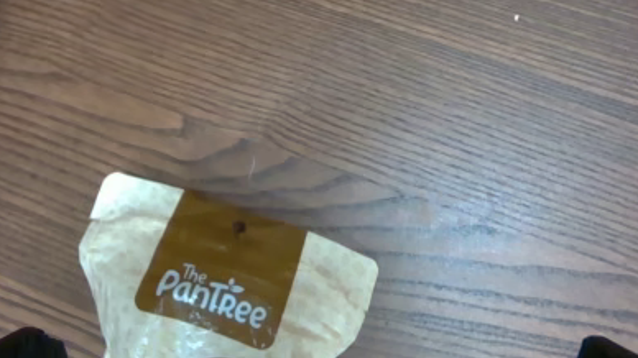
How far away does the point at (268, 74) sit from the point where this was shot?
31.0 centimeters
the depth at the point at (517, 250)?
29.3 centimeters
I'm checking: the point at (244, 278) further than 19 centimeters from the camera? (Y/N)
Y
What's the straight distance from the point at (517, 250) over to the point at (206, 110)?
19.1 centimeters
